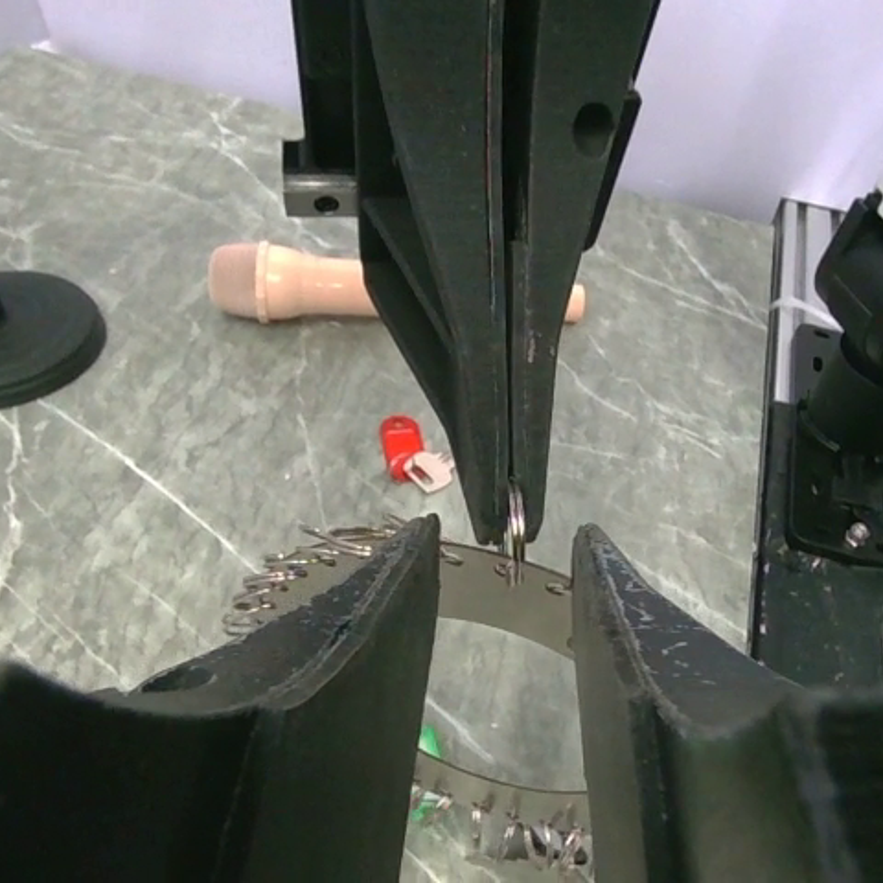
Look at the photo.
the red-tagged key L/R = Left
